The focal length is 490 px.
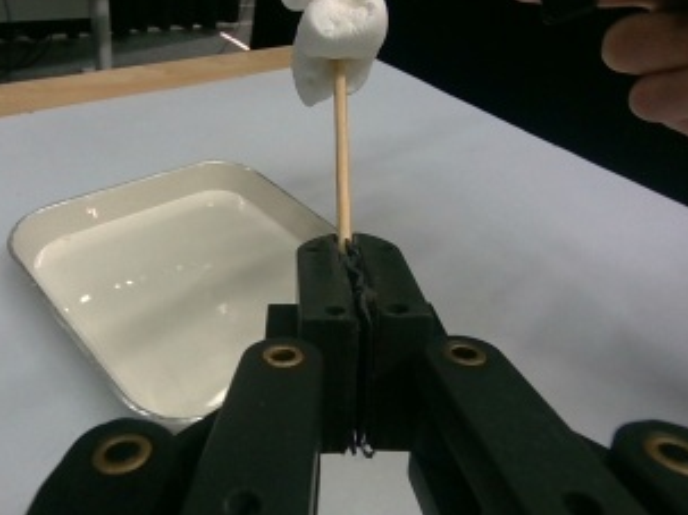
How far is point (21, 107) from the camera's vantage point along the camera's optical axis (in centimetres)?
37.6

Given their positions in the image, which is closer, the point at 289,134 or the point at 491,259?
the point at 491,259

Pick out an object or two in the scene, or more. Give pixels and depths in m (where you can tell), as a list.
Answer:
- thin wooden skewer [341,148]
- white tray [44,232]: 0.238 m

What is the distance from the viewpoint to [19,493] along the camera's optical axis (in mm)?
156

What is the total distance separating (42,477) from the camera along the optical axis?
16.2 centimetres

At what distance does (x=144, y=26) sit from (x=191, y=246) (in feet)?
7.24

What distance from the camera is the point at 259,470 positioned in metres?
0.05

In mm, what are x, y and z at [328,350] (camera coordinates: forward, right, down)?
(80, -3, 15)

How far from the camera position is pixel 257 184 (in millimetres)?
309

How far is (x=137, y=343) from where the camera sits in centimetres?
21.3

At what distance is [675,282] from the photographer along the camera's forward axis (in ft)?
1.20

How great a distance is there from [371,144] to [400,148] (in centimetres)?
2.6

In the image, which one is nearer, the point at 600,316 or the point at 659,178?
the point at 600,316

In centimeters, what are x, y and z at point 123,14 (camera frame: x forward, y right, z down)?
(197.7, -92.0, -101.6)

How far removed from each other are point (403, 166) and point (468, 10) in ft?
1.96

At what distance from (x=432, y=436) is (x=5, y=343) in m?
0.20

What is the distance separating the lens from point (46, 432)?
0.17 m

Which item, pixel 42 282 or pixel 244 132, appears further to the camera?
pixel 244 132
